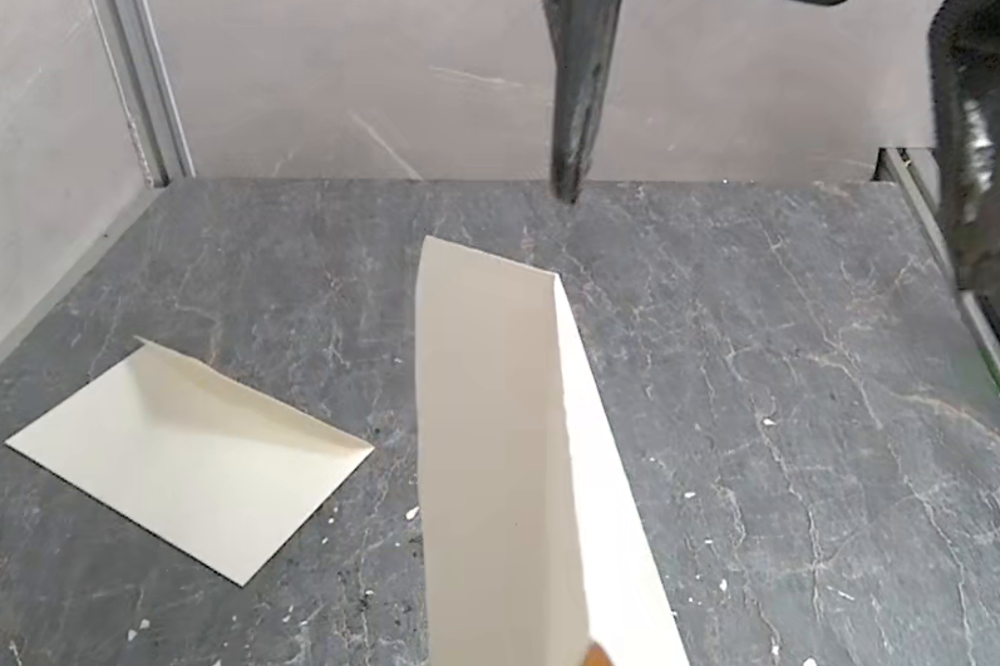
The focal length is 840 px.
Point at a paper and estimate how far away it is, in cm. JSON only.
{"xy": [181, 447], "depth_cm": 53.8}
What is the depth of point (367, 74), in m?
0.833
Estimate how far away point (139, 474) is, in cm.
52.1
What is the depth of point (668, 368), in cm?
57.9
